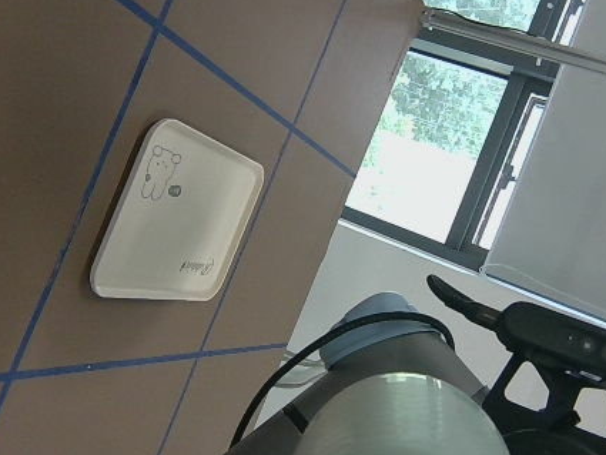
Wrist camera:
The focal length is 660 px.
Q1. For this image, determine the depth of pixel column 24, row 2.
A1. About 557 mm

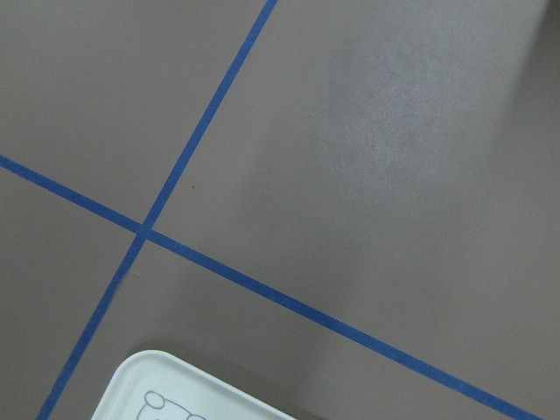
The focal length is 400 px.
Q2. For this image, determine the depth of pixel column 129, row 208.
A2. About 377 mm

